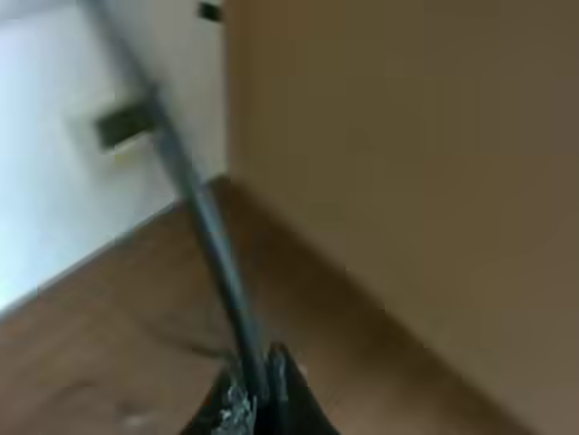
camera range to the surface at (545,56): 33.1 centimetres
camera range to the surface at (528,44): 33.6 centimetres
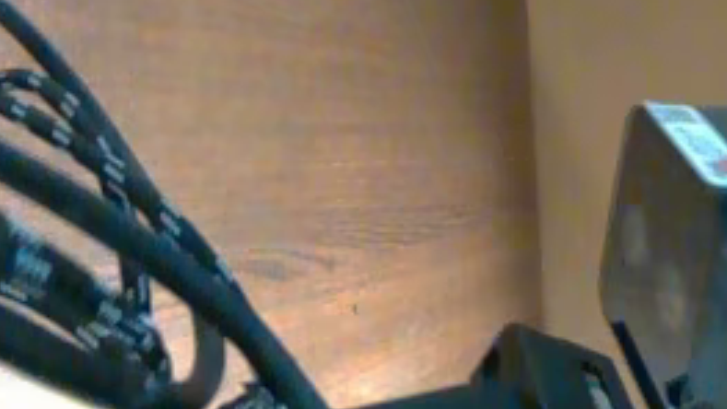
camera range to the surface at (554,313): 92.5 centimetres
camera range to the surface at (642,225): 15.8 centimetres
